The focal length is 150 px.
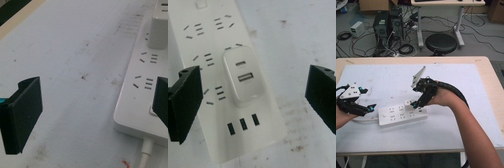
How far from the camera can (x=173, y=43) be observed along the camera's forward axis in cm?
20.7

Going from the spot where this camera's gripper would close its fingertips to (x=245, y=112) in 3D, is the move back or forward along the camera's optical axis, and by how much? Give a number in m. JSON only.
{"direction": "forward", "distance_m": 0.055}

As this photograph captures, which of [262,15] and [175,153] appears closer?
[175,153]

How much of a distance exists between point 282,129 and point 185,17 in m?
0.178

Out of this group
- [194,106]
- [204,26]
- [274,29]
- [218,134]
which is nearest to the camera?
[194,106]

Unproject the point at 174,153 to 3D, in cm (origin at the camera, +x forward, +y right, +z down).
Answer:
(17.5, -9.2, 8.3)

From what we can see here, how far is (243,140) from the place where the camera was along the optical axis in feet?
0.526

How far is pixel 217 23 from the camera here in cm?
18.9

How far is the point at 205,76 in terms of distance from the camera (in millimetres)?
172

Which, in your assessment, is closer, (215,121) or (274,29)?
(215,121)

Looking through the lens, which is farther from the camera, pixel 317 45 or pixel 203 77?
pixel 317 45

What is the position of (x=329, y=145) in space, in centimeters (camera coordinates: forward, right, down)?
(20.0, 9.8, 7.9)

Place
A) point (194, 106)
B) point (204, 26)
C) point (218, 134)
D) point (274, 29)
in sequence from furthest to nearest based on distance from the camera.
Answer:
point (274, 29), point (204, 26), point (218, 134), point (194, 106)

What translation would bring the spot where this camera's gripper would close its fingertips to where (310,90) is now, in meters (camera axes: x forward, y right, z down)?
(0.001, 0.041, -0.002)

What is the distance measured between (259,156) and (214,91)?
0.317 ft

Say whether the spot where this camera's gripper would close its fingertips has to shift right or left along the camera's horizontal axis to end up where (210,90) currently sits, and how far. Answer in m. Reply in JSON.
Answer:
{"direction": "left", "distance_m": 0.048}

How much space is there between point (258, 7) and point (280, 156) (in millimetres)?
214

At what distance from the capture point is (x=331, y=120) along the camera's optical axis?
9.0 centimetres

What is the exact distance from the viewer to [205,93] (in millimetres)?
167

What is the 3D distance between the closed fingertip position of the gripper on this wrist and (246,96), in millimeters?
60

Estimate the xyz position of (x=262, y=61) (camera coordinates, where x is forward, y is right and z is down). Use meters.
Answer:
(0.216, 0.015, -0.032)

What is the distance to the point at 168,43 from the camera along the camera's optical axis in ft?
0.675

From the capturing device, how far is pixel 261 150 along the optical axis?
0.618 feet

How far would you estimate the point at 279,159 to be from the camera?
7.42 inches

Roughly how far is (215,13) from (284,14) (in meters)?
0.109

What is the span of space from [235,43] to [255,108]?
8.2 centimetres
